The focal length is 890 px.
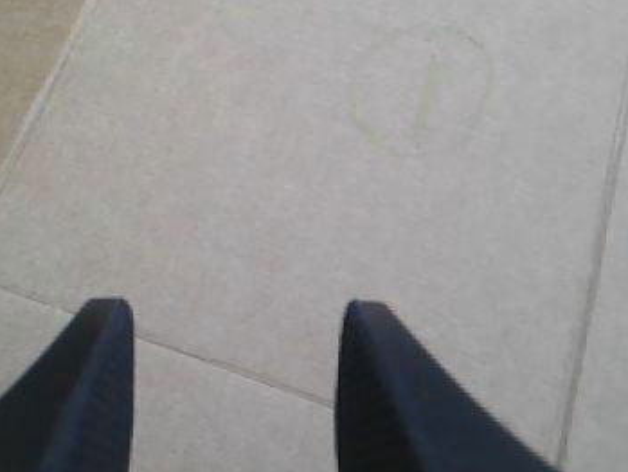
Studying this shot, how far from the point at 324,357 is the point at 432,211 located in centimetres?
5.8

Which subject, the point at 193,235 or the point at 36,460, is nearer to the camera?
the point at 36,460

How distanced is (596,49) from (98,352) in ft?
0.84

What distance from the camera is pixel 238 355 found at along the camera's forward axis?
0.27 meters

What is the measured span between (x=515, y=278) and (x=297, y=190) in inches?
2.82

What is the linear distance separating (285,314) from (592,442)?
0.09 metres

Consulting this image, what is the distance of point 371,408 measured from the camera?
0.339 feet

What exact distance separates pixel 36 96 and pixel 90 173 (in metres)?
0.04

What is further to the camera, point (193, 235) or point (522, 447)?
point (193, 235)

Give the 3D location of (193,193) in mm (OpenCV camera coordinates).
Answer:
(-39, -14, 289)

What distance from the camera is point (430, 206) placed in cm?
28.9

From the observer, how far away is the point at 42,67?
1.009 ft

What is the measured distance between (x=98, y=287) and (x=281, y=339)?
0.06 meters

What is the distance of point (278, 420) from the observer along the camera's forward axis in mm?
263

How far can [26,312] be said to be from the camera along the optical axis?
27.3 cm

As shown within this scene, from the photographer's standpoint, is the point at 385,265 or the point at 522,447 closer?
the point at 522,447

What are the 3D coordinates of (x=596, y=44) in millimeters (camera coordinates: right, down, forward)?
(97, -66, 313)

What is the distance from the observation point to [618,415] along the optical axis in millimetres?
267

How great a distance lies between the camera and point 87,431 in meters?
0.09

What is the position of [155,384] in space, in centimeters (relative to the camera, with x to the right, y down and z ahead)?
(-4.7, 4.4, 26.6)

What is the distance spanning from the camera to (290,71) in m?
0.31
